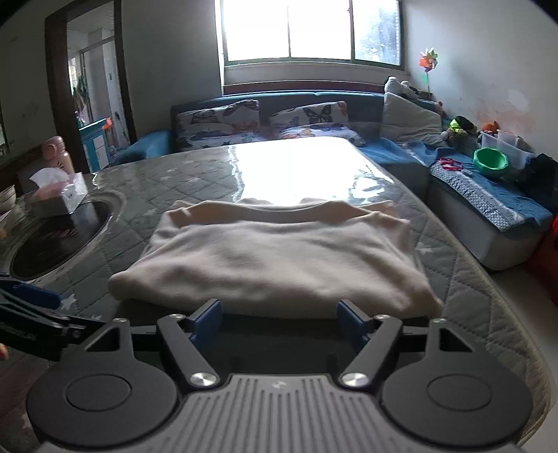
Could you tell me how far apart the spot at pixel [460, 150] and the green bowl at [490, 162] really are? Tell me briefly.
The distance is about 444 mm.

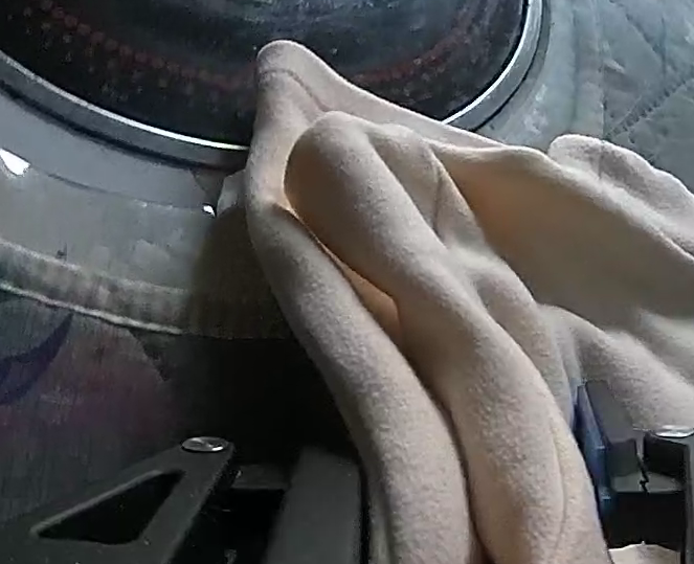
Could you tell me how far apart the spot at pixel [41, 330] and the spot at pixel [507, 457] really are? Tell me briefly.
The distance is about 92 mm.

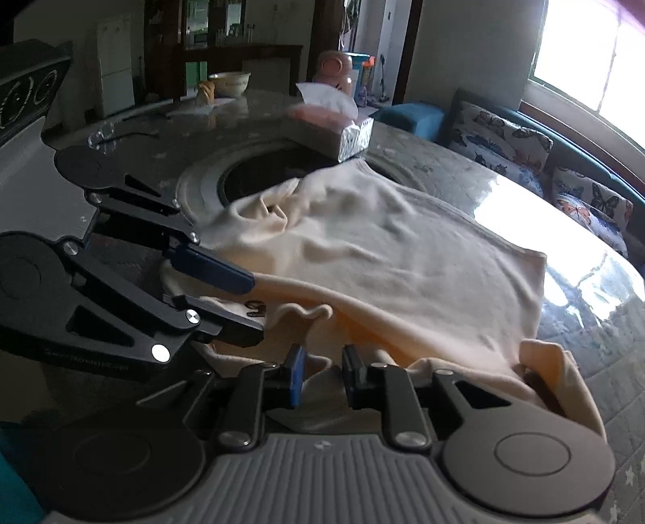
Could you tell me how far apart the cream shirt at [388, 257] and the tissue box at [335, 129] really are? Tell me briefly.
The distance is about 230 mm.

